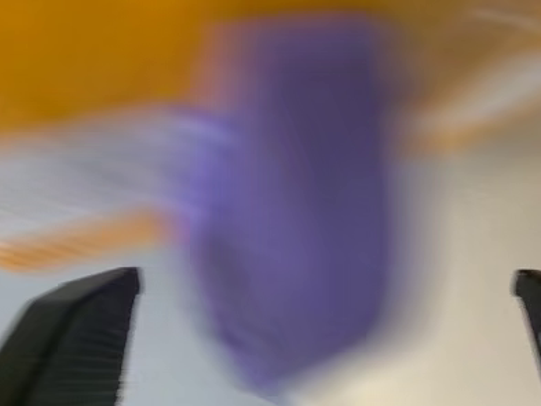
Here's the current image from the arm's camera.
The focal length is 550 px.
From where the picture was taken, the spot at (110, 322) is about 85 mm away.
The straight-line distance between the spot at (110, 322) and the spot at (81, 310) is 9 mm.
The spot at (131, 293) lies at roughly 87 mm from the camera.
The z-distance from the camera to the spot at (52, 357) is 67 mm.
